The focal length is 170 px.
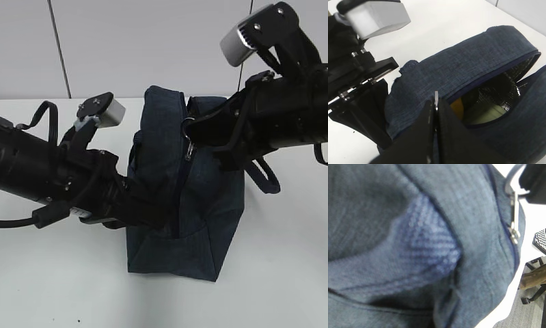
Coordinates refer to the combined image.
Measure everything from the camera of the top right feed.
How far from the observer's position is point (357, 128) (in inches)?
7.13

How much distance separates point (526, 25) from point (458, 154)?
52.5cm

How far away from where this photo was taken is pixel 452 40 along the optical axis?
47.5 cm

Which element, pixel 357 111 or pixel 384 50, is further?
pixel 384 50

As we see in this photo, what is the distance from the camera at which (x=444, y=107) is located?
4.07 inches

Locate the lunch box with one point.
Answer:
[490,115]

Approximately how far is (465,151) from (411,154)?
0.065ft

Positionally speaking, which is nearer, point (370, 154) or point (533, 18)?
point (370, 154)

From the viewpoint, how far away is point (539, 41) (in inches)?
17.73

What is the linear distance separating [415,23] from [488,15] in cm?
22.9

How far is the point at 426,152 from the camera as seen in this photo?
0.203ft

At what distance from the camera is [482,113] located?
0.337 meters

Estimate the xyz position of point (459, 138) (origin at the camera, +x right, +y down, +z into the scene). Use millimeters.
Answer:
(9, 27, 73)

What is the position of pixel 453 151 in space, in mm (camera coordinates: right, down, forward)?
(6, 28, 63)

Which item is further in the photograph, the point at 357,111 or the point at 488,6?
the point at 488,6

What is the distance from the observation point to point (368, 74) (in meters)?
0.191

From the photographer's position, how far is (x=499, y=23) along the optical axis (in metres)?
0.503

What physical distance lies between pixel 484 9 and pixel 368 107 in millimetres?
493

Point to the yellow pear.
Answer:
(457, 107)
